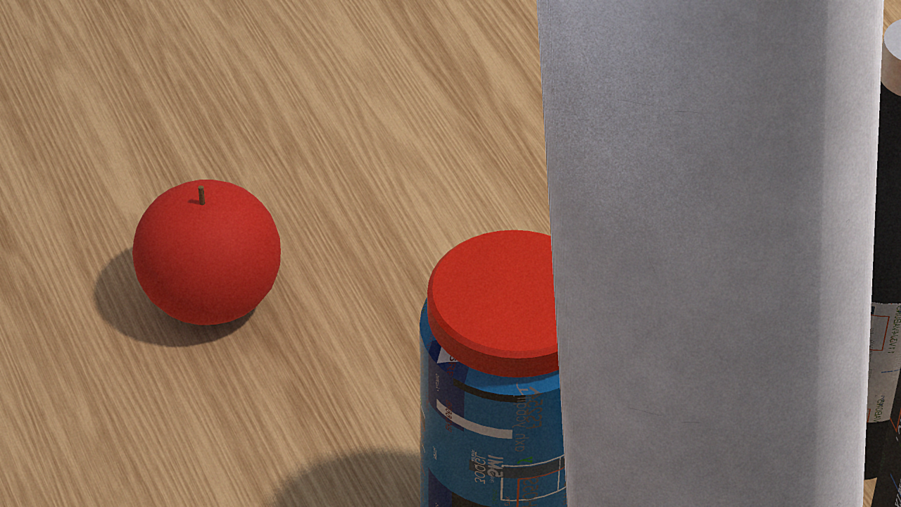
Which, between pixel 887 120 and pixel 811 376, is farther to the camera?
pixel 887 120

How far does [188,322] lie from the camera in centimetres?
110.1

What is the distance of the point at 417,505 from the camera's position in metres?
1.044

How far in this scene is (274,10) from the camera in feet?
4.207

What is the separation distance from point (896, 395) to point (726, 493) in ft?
1.326

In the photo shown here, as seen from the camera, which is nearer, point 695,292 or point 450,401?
point 695,292

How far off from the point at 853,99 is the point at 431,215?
0.718m

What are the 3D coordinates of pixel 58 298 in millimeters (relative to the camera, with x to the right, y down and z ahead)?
(-188, 22, 1130)

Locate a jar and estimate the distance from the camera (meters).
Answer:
[491, 377], 0.914 meters

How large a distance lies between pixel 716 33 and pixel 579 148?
0.148ft

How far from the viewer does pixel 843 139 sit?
46.2 centimetres

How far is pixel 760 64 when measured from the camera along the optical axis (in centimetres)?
44.0

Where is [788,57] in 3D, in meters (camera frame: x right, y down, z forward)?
(0.063, -0.037, 0.441)

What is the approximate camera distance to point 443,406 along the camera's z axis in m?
0.938

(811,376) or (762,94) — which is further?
(811,376)

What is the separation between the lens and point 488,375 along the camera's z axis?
91.4cm

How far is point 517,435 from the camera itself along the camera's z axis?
3.053ft

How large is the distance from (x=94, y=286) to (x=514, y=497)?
10.97 inches
